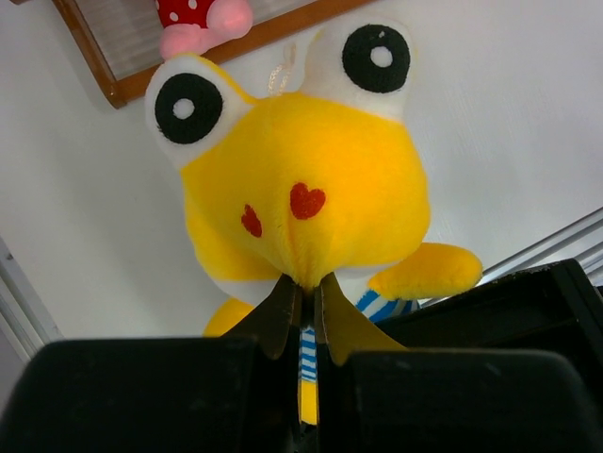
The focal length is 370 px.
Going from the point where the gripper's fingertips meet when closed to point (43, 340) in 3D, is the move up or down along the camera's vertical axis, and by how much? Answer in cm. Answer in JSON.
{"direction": "down", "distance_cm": 10.6}

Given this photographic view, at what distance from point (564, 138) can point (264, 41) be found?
0.40 meters

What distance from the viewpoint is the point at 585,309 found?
0.13 m

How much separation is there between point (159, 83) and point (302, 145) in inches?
2.40

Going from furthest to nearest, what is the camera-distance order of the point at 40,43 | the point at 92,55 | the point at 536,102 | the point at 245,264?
the point at 536,102
the point at 40,43
the point at 92,55
the point at 245,264

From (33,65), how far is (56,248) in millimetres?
184

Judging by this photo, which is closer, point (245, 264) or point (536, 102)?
point (245, 264)

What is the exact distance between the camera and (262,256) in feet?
0.43

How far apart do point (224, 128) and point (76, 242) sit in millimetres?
338

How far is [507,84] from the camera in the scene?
452mm

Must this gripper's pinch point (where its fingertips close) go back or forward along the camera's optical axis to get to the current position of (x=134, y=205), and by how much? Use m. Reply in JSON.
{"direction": "forward", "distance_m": 0.243}

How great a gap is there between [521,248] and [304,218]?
0.47 meters

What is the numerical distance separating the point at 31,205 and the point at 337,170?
0.39 metres

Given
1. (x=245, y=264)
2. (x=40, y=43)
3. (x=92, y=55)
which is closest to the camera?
(x=245, y=264)

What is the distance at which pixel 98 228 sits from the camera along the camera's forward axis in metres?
0.39

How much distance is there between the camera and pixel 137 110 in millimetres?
382

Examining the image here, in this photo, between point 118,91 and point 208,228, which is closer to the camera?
point 208,228

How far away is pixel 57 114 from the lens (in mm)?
369

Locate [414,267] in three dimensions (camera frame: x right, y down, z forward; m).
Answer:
(0.047, 0.018, 0.161)

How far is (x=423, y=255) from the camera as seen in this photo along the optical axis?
16.0 centimetres

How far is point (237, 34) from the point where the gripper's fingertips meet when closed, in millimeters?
251

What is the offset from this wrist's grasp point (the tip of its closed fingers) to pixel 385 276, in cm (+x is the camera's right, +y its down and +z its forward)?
(3.5, 0.3, 1.6)

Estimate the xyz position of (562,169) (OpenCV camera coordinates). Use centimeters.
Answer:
(33.9, -7.6, 48.0)

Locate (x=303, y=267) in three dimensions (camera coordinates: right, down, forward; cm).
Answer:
(-0.1, 1.3, 11.8)

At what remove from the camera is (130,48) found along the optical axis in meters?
0.37

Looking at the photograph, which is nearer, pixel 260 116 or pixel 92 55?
pixel 260 116

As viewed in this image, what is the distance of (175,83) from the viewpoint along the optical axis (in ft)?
0.43
